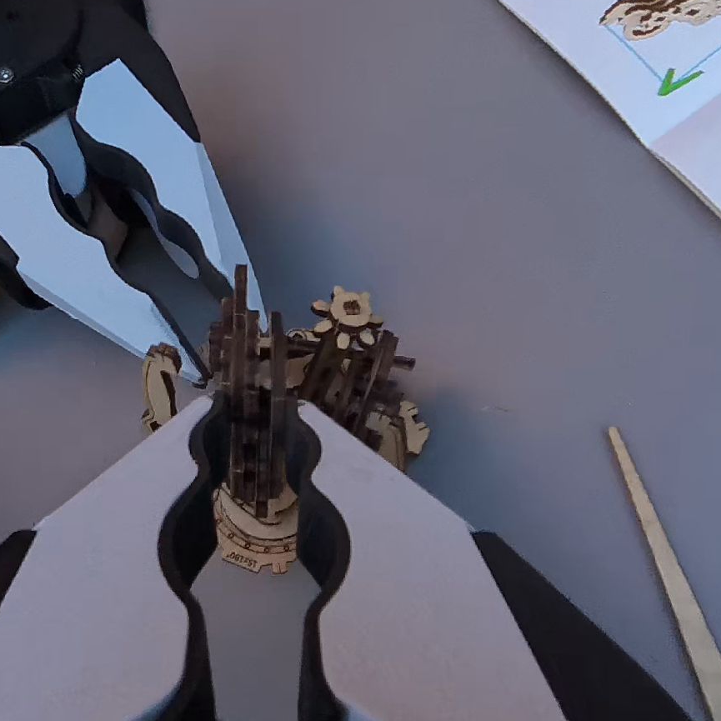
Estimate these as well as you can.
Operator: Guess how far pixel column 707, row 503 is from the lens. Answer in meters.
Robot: 0.169 m.
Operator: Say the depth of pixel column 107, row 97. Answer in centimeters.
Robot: 22.0 cm.
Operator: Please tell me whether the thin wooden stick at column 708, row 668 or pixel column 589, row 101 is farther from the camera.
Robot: Pixel column 589, row 101.
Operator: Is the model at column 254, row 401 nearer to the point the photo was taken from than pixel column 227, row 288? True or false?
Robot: True.
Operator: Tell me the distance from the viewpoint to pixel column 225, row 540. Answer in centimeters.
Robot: 17.4 cm.
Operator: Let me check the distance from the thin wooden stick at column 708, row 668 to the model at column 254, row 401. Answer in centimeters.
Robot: 11.7 cm.
